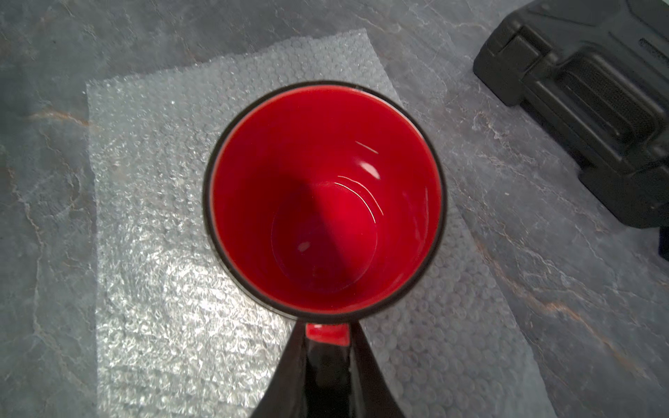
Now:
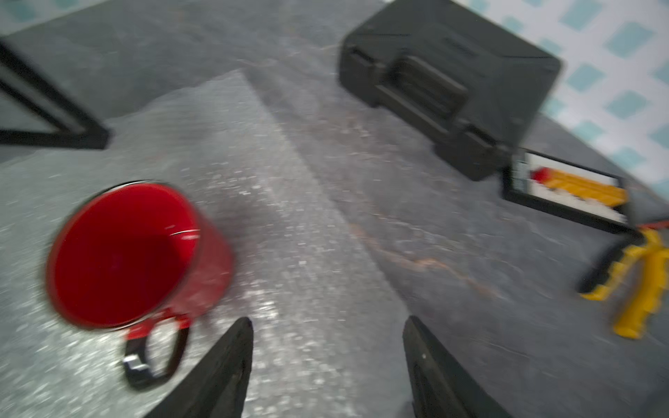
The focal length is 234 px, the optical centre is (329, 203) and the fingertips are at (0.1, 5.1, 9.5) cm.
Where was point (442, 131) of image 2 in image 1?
[615, 156]
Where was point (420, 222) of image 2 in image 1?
[554, 258]
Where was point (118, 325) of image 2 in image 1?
[273, 301]
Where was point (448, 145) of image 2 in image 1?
[618, 176]
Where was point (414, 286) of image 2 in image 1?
[540, 332]
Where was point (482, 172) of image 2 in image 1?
[652, 220]
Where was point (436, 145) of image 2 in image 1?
[581, 170]
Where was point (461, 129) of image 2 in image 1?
[653, 161]
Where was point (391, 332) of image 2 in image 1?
[512, 379]
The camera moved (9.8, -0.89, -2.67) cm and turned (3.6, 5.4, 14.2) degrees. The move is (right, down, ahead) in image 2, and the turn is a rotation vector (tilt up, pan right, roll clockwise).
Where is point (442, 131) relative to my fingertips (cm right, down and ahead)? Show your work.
Match in image 1: (615, 156)
Lens distortion: small
Corrected for the turn = (615, 156) rotated by (-3.6, -5.4, -14.2) degrees = (546, 117)
Shift in x = 546 - 442 = 104 px
Pixels from centre = 546 - 329 = 217 px
Depth = (focal length * move right - pixels from centre * move ahead) / shift = (234 * 9.8 - 217 * (-2.67)) / 104 = (2293.2 - (-579.39)) / 104 = 2872.59 / 104 = 27.6 cm
Right of the camera ~ 13.4 cm
Down from the camera ~ -7.9 cm
Offset = (right, down, depth) - fingertips = (13.4, -7.9, 27.6) - (0.1, 5.1, 9.5) = (13.3, -13.0, 18.1) cm
Between the fingers? no
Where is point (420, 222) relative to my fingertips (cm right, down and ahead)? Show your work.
Match in image 1: (554, 258)
Lens distortion: small
Corrected for the turn = (554, 258) rotated by (-3.6, -5.4, -14.2) degrees = (524, 218)
Shift in x = 524 - 420 = 104 px
Pixels from centre = 524 - 329 = 195 px
Depth = (focal length * move right - pixels from centre * move ahead) / shift = (234 * 9.8 - 195 * (-2.67)) / 104 = (2293.2 - (-520.65)) / 104 = 2813.85 / 104 = 27.1 cm
Right of the camera = (x - centre x) * depth / focal length = (420 - 329) * 27.1 / 234 = 10.5 cm
Down from the camera = (y - centre y) * depth / focal length = (222 - 203) * 27.1 / 234 = 2.2 cm
Offset = (right, down, depth) - fingertips = (10.5, 2.2, 27.1) - (0.1, 5.1, 9.5) = (10.4, -2.9, 17.6) cm
Between the fingers? no
